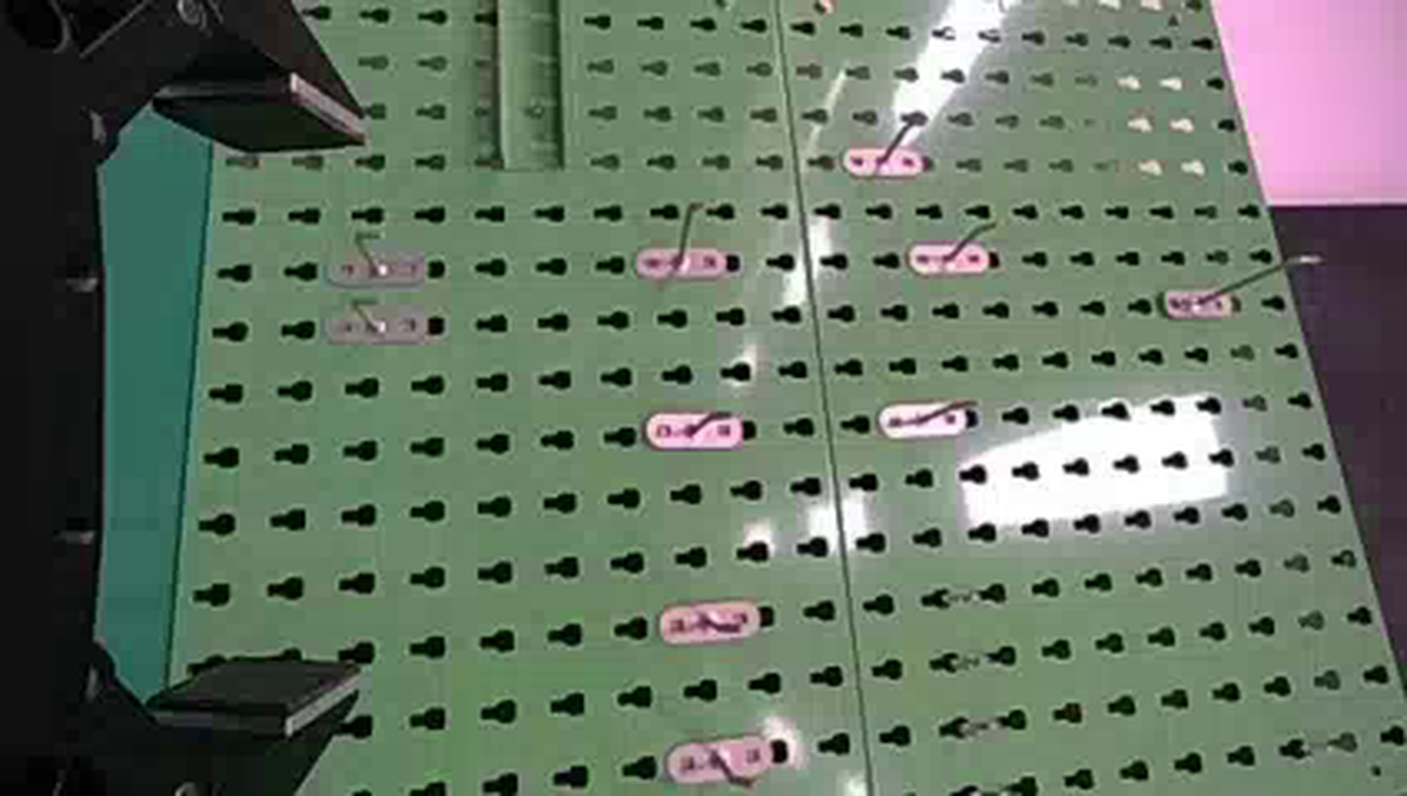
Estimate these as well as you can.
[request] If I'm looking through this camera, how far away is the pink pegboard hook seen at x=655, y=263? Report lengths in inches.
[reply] around 24.1 inches
